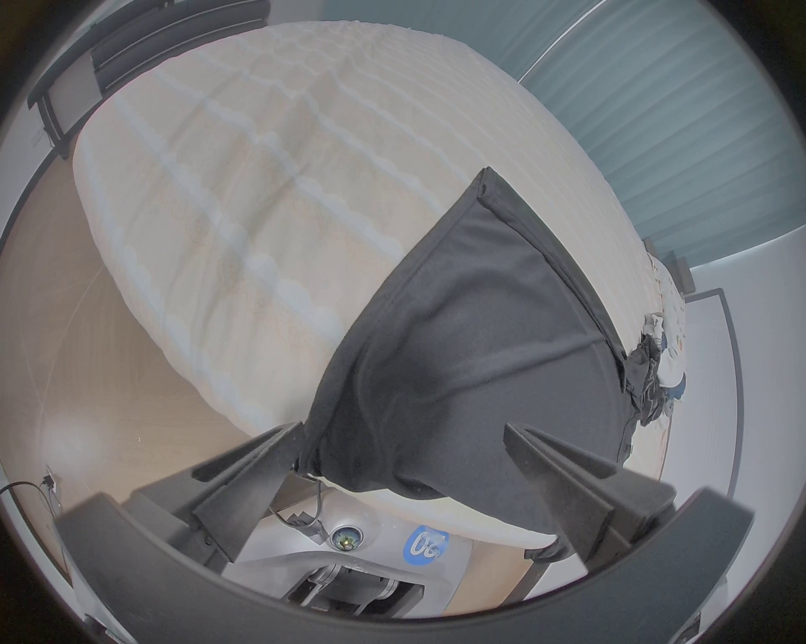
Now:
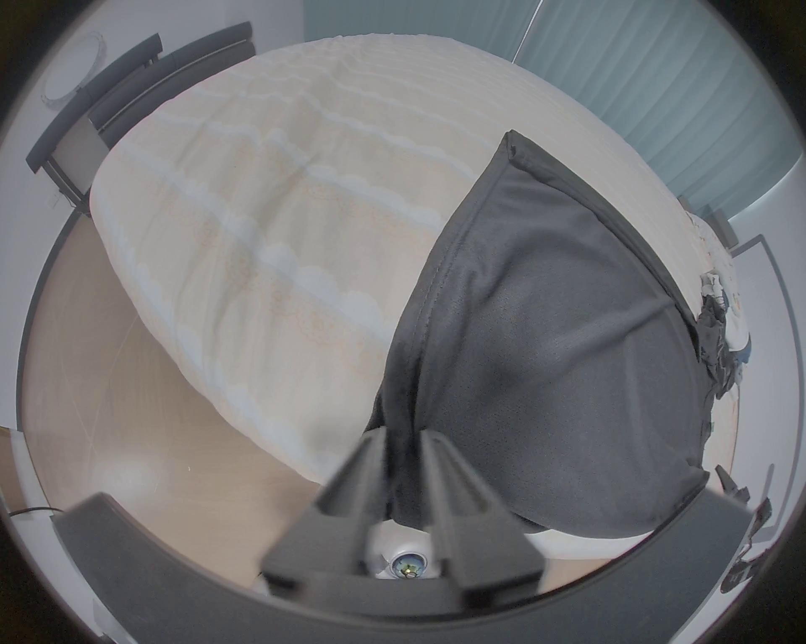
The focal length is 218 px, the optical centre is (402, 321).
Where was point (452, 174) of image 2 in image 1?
[422, 207]
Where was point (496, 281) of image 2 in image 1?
[436, 311]
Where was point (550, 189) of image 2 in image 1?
[507, 230]
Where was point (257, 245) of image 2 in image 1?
[245, 252]
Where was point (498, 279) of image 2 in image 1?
[438, 310]
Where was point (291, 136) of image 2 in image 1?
[285, 141]
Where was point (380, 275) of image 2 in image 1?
[345, 295]
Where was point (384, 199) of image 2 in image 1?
[358, 225]
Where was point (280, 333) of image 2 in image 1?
[261, 334]
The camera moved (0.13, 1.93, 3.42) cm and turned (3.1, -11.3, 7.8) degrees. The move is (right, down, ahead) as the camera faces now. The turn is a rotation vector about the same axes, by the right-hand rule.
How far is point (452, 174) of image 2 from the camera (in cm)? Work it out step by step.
In image 1: (422, 207)
Lens distortion: too large to triangulate
Depth ≈ 15.5 cm
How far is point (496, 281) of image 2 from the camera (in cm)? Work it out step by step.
In image 1: (436, 311)
Lens distortion: small
Corrected for the turn = (436, 311) rotated by (-3.1, 11.3, -7.8) degrees = (481, 315)
Parallax in y = 315 − 281 = 34 px
Pixels from centre = 315 − 321 = -6 px
Depth = (focal length × move down − pixels from centre × move ahead) ÷ parallax = (218 × 1.93 − (-6) × 3.42) ÷ 34 = (420.74 − (-20.52)) ÷ 34 = 441.26 ÷ 34 = 13.0 cm
